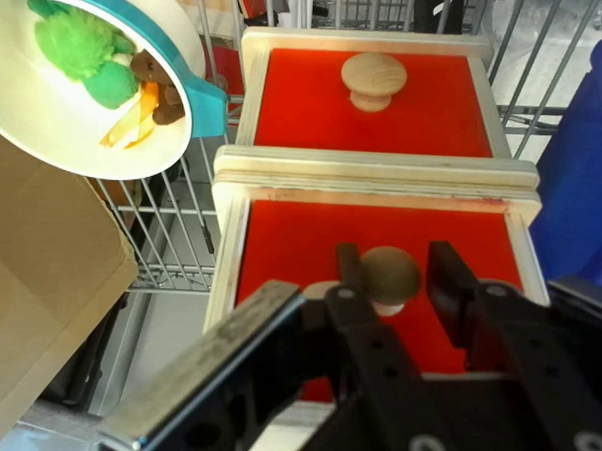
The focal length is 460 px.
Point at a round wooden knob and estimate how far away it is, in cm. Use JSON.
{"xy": [372, 71], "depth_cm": 23.1}
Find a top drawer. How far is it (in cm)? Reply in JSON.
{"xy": [439, 119], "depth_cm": 23.4}
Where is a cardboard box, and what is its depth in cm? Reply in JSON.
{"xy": [27, 268], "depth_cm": 36.2}
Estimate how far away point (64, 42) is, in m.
0.252
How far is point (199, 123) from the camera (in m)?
0.258
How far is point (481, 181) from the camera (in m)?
0.205
